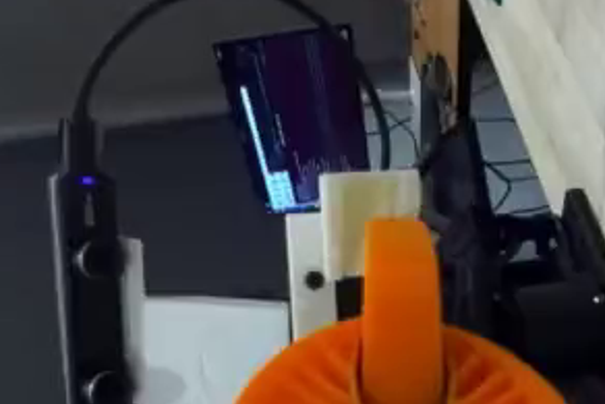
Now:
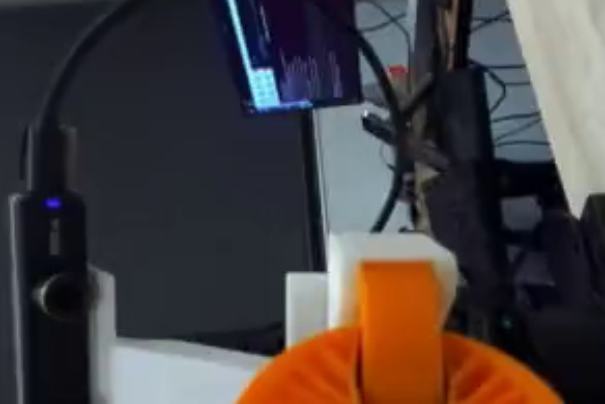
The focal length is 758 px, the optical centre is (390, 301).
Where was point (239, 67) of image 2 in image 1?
[257, 172]
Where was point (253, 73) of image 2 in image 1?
[270, 177]
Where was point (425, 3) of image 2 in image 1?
[428, 99]
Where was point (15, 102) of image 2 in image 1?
[46, 218]
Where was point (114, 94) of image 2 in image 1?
[140, 207]
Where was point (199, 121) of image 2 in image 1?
[220, 228]
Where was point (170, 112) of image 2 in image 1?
[193, 221]
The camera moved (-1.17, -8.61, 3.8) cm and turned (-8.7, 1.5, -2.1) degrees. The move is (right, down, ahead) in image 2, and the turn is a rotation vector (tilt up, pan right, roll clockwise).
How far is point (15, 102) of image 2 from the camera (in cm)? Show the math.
In image 1: (46, 218)
Lens distortion: small
Without the rotation = (46, 218) rotated by (8.7, -1.5, 2.1) degrees = (16, 83)
Parallax in y = 83 - 102 = -19 px
Pixels from centre = 83 - 301 = -218 px
Depth = (focal length × move down - pixels from centre × move ahead) / parallax = (758 × (-8.61) - (-218) × 3.8) / (-19) = (-6526.38 - (-828.4)) / (-19) = -5697.98 / (-19) = 299.9 cm
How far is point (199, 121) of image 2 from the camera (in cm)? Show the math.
In image 1: (220, 228)
Lens distortion: small
Without the rotation = (220, 228) rotated by (8.7, -1.5, 2.1) degrees = (199, 101)
Parallax in y = 101 - 121 = -20 px
Pixels from centre = 101 - 301 = -200 px
Depth = (focal length × move down - pixels from centre × move ahead) / parallax = (758 × (-8.61) - (-200) × 3.8) / (-20) = (-6526.38 - (-760)) / (-20) = -5766.38 / (-20) = 288.3 cm
